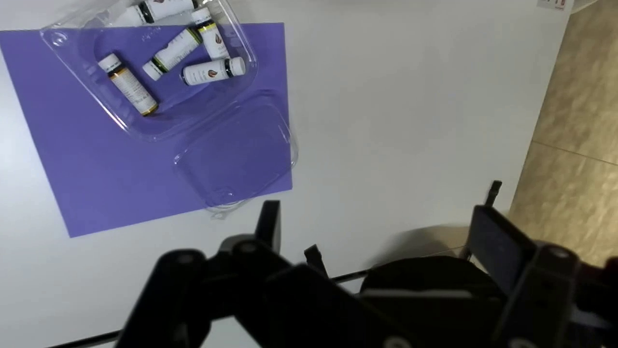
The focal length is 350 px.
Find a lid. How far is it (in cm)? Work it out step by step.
Position in the image: (236, 152)
Edges: (184, 179), (290, 133)
Size in the image = √((290 - 184)² + (179 - 133)²) = 116 px
Actual size ≈ 17.5 cm
Distance from the camera = focal length · actual size / size in the image = 350 · 17.5 / 116 = 52.8 cm
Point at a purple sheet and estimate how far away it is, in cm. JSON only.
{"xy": [53, 144], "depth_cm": 43.5}
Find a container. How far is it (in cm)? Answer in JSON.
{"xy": [149, 129], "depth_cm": 47.5}
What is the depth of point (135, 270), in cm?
53.8
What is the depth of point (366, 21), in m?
0.557
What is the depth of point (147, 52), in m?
0.441
